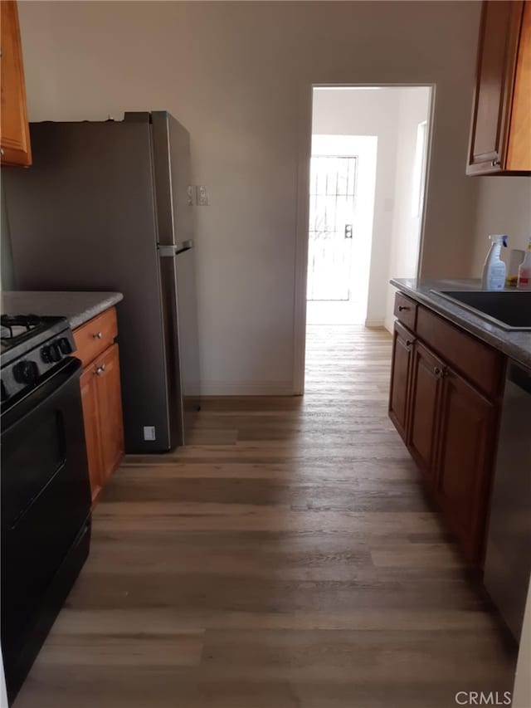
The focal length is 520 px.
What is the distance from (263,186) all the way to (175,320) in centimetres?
124

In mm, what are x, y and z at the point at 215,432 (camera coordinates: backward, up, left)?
(-3125, -469, 299)

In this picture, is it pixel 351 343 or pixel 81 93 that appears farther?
pixel 351 343

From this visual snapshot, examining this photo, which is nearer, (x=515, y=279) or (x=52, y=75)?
(x=515, y=279)

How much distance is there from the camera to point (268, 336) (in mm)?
3645

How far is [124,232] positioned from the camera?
8.26 feet

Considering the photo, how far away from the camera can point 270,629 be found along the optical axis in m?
1.67

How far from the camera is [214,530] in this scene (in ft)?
7.16

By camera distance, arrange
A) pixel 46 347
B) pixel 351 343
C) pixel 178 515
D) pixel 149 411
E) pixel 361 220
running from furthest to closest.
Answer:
1. pixel 361 220
2. pixel 351 343
3. pixel 149 411
4. pixel 178 515
5. pixel 46 347

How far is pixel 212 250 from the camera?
11.5ft

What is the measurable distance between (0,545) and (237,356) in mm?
2524

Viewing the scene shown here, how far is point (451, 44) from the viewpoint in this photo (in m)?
3.15

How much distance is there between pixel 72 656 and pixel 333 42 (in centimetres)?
335

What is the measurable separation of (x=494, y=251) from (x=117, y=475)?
6.84 feet

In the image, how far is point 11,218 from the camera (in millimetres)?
2504

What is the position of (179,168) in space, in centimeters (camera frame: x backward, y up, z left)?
(-272, 96, 45)

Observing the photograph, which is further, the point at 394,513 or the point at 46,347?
the point at 394,513

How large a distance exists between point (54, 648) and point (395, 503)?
58.1 inches

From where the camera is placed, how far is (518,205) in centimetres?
280

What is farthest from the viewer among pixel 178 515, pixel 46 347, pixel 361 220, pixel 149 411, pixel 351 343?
pixel 361 220

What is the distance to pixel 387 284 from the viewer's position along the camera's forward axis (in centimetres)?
557

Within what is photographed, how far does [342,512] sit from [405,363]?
80 centimetres

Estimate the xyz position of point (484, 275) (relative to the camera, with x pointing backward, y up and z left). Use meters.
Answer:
(-2.42, 0.36, -1.01)
